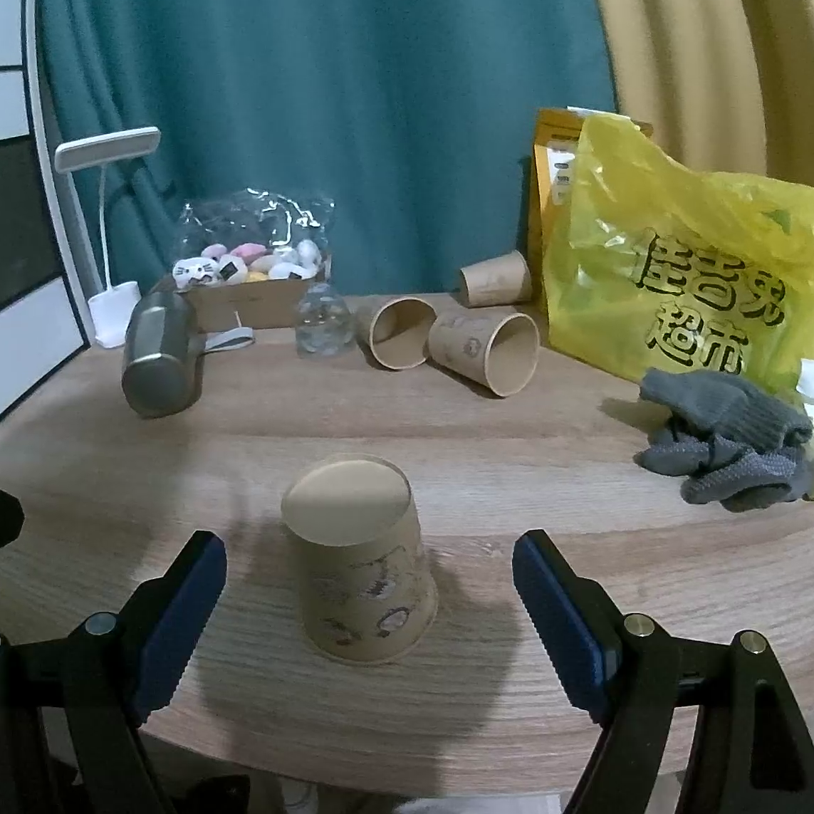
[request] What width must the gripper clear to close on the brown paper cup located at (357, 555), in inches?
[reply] The brown paper cup located at (357, 555): about 2.0 in.
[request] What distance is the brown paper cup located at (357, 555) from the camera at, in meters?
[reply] 0.152 m or so.
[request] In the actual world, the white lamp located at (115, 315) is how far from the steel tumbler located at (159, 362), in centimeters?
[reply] 32.3 cm
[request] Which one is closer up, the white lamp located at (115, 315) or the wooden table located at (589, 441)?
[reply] Going with the wooden table.
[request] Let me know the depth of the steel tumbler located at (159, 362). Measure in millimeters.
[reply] Approximately 359 mm.
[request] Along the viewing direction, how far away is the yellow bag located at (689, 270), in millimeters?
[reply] Its depth is about 307 mm.
